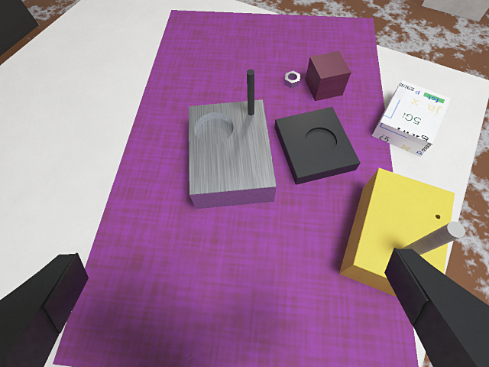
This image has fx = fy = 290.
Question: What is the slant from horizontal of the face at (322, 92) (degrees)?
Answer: approx. 90 deg

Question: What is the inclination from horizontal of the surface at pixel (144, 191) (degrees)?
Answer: approx. 0 deg

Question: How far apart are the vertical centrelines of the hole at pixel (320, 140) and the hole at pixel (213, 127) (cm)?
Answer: approx. 12 centimeters

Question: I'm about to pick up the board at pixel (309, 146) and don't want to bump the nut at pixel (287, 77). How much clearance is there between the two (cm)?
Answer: approx. 6 centimeters

